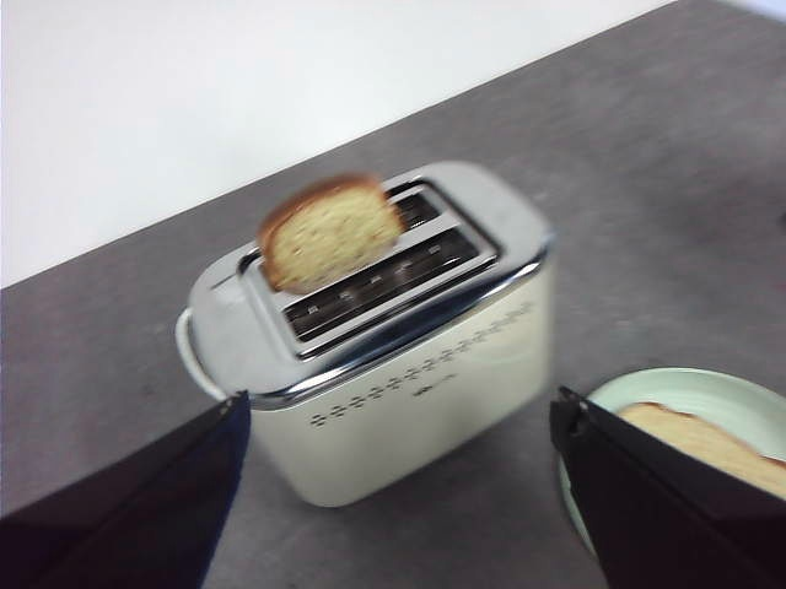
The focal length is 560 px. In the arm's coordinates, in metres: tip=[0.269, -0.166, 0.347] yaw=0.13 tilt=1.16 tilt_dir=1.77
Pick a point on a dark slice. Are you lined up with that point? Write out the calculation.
Dark slice: at (329, 231)
Spot straight below the gripper: below the picture
Offset right in the picture: about -0.070 m
Offset up in the picture: about 0.235 m
Picture right, in the arm's axes = (cos(yaw), sin(yaw)) = (cos(0.13), sin(0.13)) = (0.992, 0.130)
Picture up, in the arm's axes = (-sin(yaw), cos(yaw)) = (-0.130, 0.992)
Move = offset right * picture right + offset up * picture up = -0.070 * (0.992, 0.130) + 0.235 * (-0.130, 0.992) = (-0.100, 0.224) m
Goal = tip + move = (0.269, -0.166) + (-0.100, 0.224) = (0.169, 0.058) m
Length of the move = sqrt((-0.100)^2 + 0.224^2) = 0.245 m
Lined up (within 0.02 m)? 0.245 >= 0.02, so no
